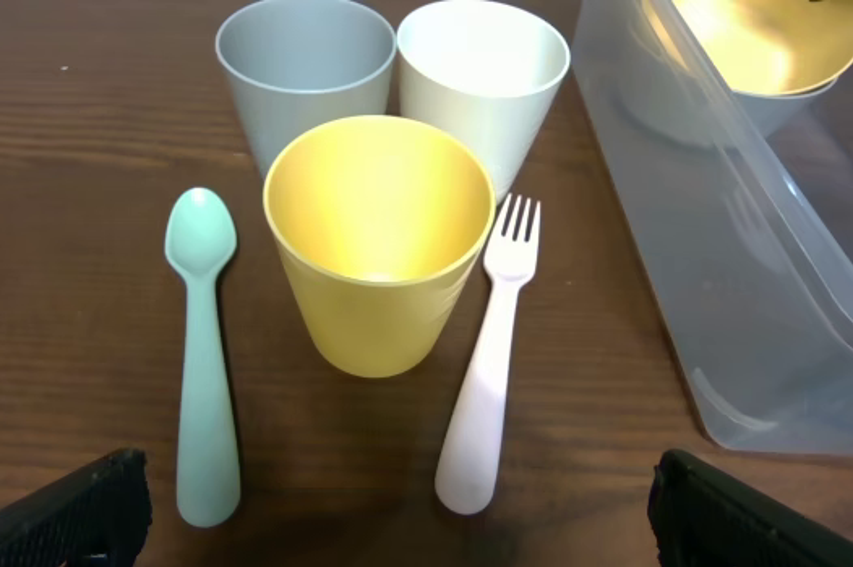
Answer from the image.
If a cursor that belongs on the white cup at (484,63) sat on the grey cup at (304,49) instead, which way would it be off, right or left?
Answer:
left
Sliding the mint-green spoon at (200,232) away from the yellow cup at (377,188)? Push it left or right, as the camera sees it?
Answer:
left
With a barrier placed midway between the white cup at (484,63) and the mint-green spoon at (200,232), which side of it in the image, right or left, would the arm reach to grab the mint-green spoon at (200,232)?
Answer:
left
